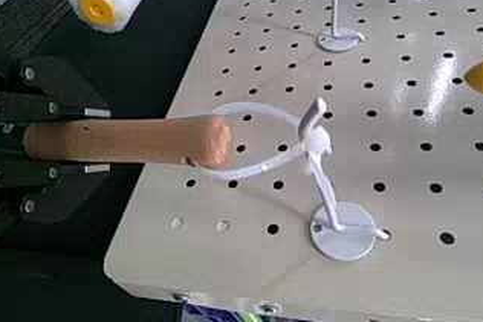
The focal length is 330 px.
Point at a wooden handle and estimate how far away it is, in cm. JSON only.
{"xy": [187, 141], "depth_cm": 10.5}
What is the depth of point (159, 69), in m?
0.346
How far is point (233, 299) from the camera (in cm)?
16.9
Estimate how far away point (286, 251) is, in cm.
17.4
